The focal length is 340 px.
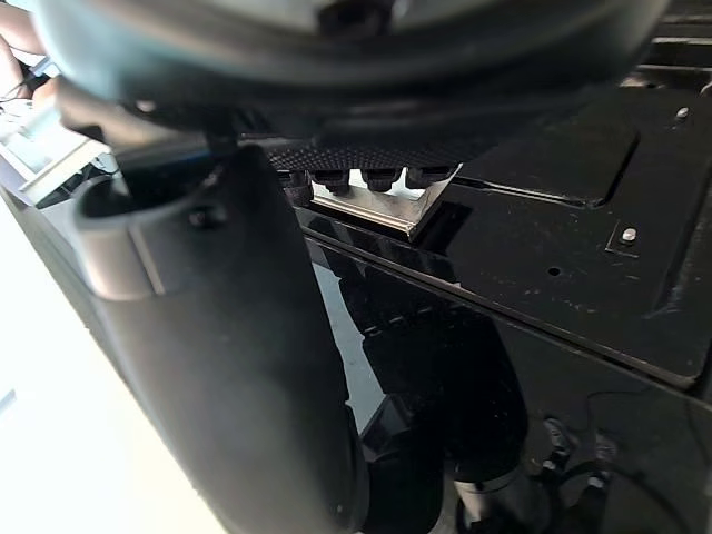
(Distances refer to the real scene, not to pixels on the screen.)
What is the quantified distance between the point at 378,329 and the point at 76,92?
5.07 inches

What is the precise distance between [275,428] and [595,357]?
0.379 feet

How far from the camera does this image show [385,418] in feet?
0.454

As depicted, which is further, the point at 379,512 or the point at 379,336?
the point at 379,336

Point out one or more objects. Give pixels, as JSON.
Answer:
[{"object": "glossy black door", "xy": [522, 277]}]

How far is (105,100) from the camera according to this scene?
0.152 ft

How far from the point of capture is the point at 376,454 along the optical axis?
0.116 m

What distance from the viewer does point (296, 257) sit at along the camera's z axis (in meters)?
0.063

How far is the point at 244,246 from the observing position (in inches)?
2.10

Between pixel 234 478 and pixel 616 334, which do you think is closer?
pixel 234 478

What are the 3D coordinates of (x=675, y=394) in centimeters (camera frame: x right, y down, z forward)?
(10.0, 3.9, 10.7)

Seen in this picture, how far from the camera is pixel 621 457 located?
0.342 feet

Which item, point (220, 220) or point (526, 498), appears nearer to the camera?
point (220, 220)

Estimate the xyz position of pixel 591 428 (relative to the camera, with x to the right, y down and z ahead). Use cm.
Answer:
(7.5, 5.1, 11.1)

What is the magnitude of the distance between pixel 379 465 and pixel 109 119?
11.3cm

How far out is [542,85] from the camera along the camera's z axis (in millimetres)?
47

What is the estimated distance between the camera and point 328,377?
71 millimetres
